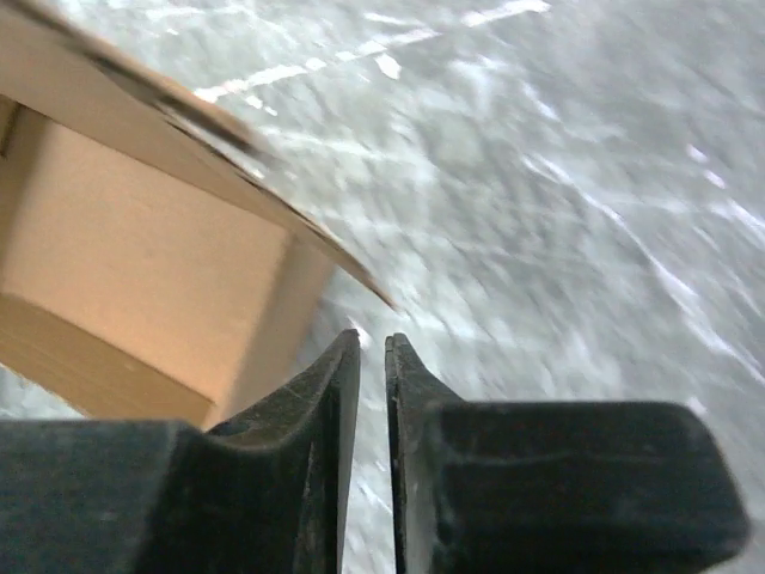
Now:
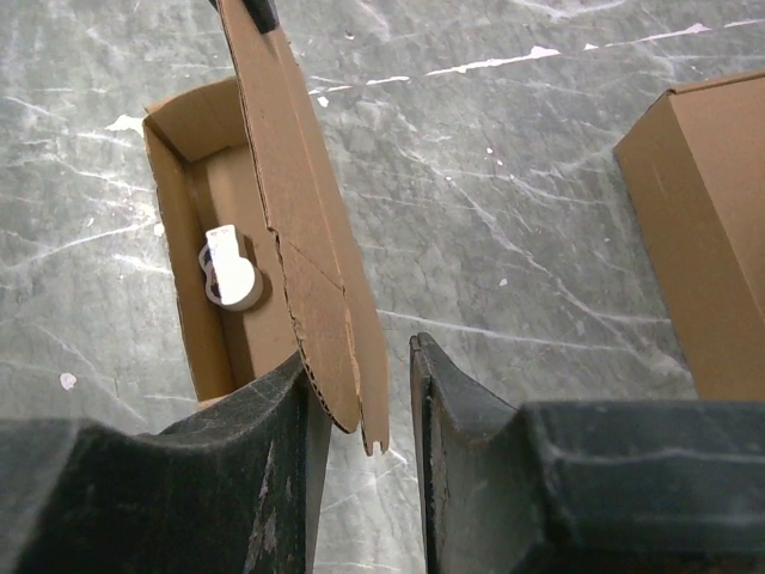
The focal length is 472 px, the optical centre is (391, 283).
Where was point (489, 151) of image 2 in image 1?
[696, 155]
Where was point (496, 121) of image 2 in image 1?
[718, 89]
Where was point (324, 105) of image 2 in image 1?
[390, 74]
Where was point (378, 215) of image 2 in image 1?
[483, 282]
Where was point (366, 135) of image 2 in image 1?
[464, 131]
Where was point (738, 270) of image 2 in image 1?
out of view
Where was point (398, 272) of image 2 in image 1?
[514, 379]
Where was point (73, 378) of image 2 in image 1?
hidden
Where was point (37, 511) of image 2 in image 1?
on the gripper
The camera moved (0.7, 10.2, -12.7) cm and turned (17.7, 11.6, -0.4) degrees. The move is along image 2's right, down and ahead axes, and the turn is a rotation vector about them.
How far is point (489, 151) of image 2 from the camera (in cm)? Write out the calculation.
In image 1: (696, 155)
Lens distortion: small
Corrected for the turn = (696, 155) rotated by (-17.7, -11.6, 0.4) degrees = (568, 311)
Parallax in y = 311 − 151 = 160 px
Pixels from centre = 311 − 283 = 28 px
Depth = (focal length × move down − pixels from centre × move ahead) ÷ parallax = (472 × 10.2 − 28 × (-12.7)) ÷ 160 = (4814.4 − (-355.6)) ÷ 160 = 5170 ÷ 160 = 32.3 cm
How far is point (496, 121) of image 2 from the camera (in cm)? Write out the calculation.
In image 1: (718, 89)
Lens distortion: small
Corrected for the turn = (718, 89) rotated by (-17.7, -11.6, 0.4) degrees = (577, 258)
Parallax in y = 258 − 121 = 137 px
Pixels from centre = 258 − 283 = -25 px
Depth = (focal length × move down − pixels from centre × move ahead) ÷ parallax = (472 × 10.2 − (-25) × (-12.7)) ÷ 137 = (4814.4 − 317.5) ÷ 137 = 4496.9 ÷ 137 = 32.8 cm
